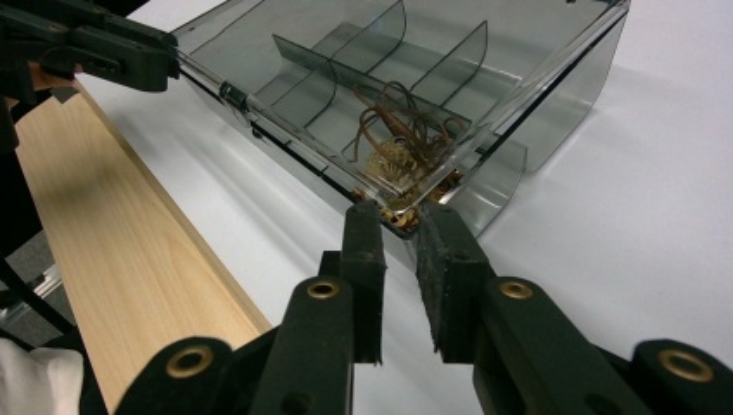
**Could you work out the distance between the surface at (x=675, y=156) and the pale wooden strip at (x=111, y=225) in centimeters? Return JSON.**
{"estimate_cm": 31.8}

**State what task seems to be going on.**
A gripper seems to be handling or reaching for a clear divided box.

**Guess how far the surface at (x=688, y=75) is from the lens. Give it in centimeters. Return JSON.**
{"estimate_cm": 16.7}

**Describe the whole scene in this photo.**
A clear, smoky-gray plastic box with dividers sits on a white surface, with a tangle of brown cord and gold-colored items in one corner. Black gripper jaws reach in from the bottom, and another black device is at the upper left. A pale wooden board runs along the left side.

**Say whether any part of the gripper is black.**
Yes, its jaws are black.

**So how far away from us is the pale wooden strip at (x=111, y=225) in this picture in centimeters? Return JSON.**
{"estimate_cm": 25.6}

